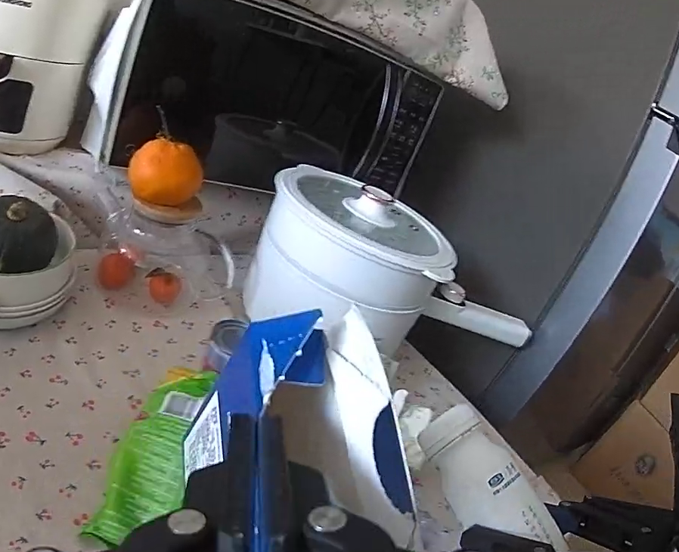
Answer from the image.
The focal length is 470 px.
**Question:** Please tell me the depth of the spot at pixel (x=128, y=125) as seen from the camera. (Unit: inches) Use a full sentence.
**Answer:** Along the camera's viewing axis, the spot at pixel (x=128, y=125) is 19.0 inches out.

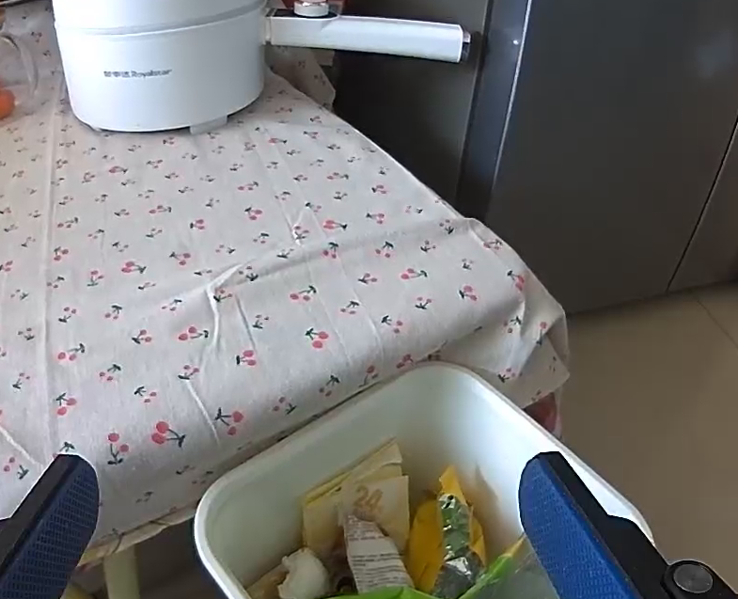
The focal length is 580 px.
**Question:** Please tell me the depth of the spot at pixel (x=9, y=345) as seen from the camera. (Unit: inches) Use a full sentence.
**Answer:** Along the camera's viewing axis, the spot at pixel (x=9, y=345) is 12.3 inches out.

